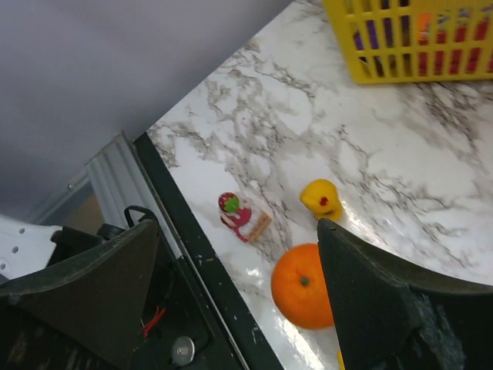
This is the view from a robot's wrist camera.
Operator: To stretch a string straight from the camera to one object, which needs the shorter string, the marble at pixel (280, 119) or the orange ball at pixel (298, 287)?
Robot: The orange ball.
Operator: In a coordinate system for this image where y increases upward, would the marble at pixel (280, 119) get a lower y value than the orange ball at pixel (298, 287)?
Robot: No.
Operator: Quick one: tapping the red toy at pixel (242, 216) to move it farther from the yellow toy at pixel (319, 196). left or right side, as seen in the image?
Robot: Right.
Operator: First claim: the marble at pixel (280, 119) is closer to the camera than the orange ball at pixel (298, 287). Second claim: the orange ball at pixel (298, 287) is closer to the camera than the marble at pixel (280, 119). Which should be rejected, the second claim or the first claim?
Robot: The first claim.
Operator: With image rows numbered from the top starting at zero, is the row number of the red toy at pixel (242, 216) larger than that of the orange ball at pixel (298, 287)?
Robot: No.
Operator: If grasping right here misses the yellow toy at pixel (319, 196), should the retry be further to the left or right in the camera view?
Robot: Right.
